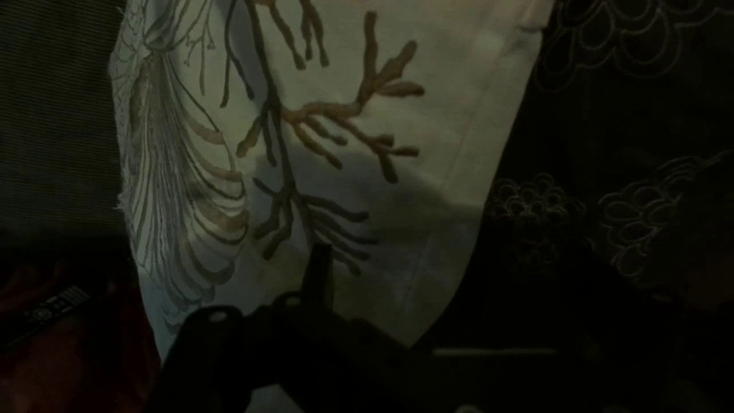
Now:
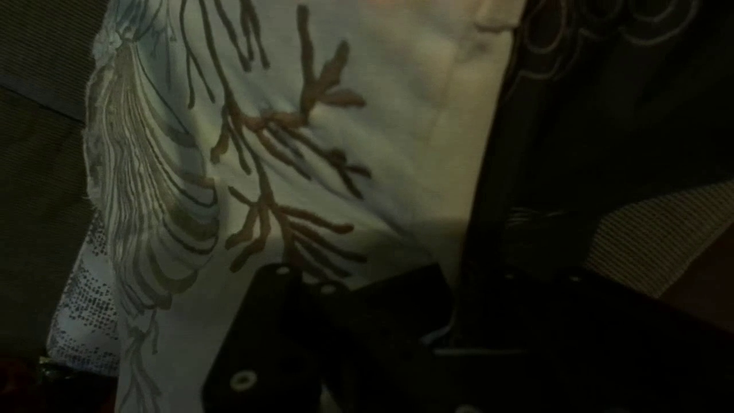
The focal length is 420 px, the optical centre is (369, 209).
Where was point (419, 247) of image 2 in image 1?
moved
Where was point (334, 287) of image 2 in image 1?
on the gripper
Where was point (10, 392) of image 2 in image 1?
[114, 289]
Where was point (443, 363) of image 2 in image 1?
on the gripper
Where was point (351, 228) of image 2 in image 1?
moved
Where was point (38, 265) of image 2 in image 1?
[100, 147]
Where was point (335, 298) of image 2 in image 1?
on the gripper
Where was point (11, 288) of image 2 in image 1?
[82, 178]
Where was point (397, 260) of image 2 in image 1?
moved
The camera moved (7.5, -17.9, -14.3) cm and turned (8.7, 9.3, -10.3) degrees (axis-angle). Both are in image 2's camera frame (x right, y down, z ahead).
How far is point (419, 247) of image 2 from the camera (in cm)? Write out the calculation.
Match in image 1: it moved, so can't triangulate
Depth ≈ 13.4 cm
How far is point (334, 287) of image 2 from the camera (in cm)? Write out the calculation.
Match in image 1: it moves with the camera, so can't triangulate
Depth ≈ 12.1 cm
